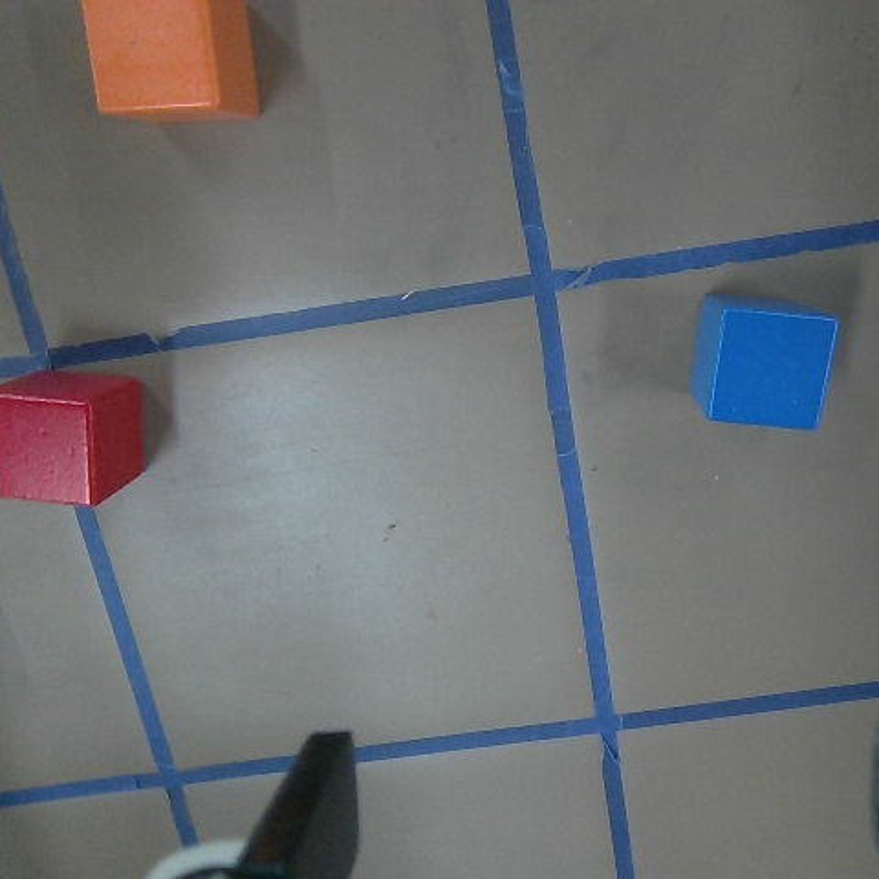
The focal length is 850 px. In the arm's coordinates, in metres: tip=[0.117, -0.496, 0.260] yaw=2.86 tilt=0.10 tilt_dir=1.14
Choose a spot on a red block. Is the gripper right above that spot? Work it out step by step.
Red block: at (63, 431)
Where the gripper would land: (578, 447)
Gap right in the picture ≈ -0.224 m
Gap up in the picture ≈ 0.023 m
Picture right, in the arm's axes = (cos(yaw), sin(yaw)) = (cos(2.86), sin(2.86)) = (-0.961, 0.278)
Picture up, in the arm's axes = (-sin(yaw), cos(yaw)) = (-0.278, -0.961)
Move = gap right · picture right + gap up · picture up = -0.224 · (-0.961, 0.278) + 0.023 · (-0.278, -0.961) = (0.209, -0.084) m
New position = tip + move = (0.117, -0.496) + (0.209, -0.084) = (0.326, -0.580) m
Distance to move = √(0.209² + (-0.084)²) = 0.225 m
Lined up (within 0.02 m)? 0.225 ≥ 0.02, so no
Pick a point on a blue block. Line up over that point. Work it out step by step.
Blue block: at (764, 352)
Where the gripper would land: (578, 447)
Gap right in the picture ≈ 0.077 m
Gap up in the picture ≈ 0.050 m
Picture right, in the arm's axes = (cos(yaw), sin(yaw)) = (cos(2.86), sin(2.86)) = (-0.961, 0.278)
Picture up, in the arm's axes = (-sin(yaw), cos(yaw)) = (-0.278, -0.961)
Move = gap right · picture right + gap up · picture up = 0.077 · (-0.961, 0.278) + 0.050 · (-0.278, -0.961) = (-0.088, -0.027) m
New position = tip + move = (0.117, -0.496) + (-0.088, -0.027) = (0.029, -0.523) m
Distance to move = √((-0.088)² + (-0.027)²) = 0.092 m
Already lined up (within 0.02 m)? 0.092 ≥ 0.02, so no
